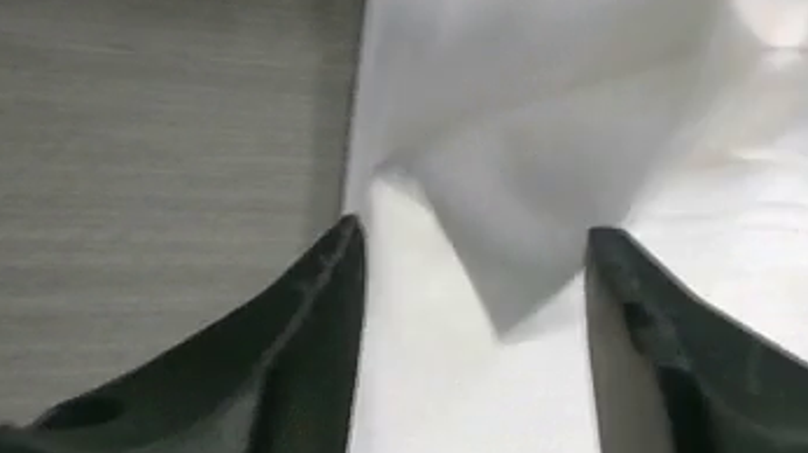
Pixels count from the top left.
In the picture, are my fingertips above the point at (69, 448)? yes
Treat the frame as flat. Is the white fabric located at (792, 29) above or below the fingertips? above
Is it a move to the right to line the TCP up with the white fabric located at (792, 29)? yes
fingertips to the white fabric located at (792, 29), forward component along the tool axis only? 6.2cm
